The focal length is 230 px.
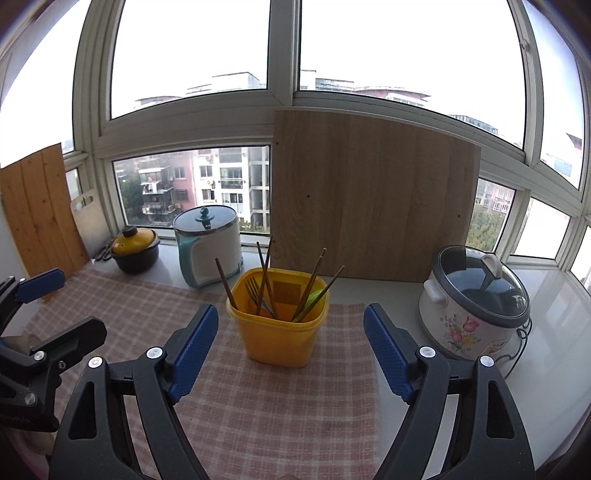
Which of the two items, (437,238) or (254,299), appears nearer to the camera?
(254,299)

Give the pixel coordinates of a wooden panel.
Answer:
(39, 206)

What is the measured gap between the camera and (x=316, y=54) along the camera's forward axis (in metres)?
0.446

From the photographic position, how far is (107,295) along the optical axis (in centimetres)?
46.1

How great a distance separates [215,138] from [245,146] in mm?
90

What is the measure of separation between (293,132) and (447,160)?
1.272ft

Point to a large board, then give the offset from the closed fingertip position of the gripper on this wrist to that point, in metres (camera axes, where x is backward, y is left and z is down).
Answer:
(372, 199), offset (-0.377, -0.191, -0.146)

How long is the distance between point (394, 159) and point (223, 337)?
1.759ft

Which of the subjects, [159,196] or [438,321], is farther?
[159,196]

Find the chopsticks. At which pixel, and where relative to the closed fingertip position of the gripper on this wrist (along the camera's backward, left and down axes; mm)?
[308, 285], offset (-212, -25, 24)

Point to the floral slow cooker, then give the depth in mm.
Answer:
(476, 314), 272 mm

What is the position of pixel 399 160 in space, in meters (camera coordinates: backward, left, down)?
(-0.462, -0.253, -0.200)

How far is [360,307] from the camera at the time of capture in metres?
0.489

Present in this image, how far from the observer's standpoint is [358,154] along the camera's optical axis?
1.549 ft

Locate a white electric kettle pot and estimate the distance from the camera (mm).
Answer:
(208, 245), 490 mm

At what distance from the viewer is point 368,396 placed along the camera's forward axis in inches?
11.84

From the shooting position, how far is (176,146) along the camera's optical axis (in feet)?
1.829

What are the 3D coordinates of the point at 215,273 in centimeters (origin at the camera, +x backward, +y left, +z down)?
(-53.2, 18.4, 6.8)

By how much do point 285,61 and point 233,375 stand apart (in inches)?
26.55

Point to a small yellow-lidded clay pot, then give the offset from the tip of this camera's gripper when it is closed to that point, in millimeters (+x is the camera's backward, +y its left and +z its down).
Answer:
[135, 249], offset (-394, 434, -27)

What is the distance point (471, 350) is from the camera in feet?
0.964

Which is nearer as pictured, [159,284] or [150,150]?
[159,284]

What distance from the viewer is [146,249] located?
542 millimetres
